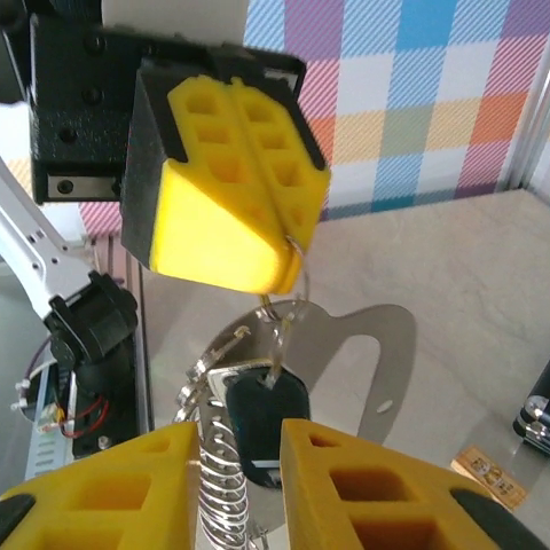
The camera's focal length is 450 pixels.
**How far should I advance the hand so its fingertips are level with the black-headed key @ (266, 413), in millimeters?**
The black-headed key @ (266, 413): 15 mm.

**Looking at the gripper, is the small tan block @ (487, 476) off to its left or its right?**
Right, as far as I can tell.

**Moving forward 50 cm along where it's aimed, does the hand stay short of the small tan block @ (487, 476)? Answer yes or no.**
No.

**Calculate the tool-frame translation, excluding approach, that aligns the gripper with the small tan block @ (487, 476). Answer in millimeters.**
The gripper should go 237 mm right and 280 mm down.

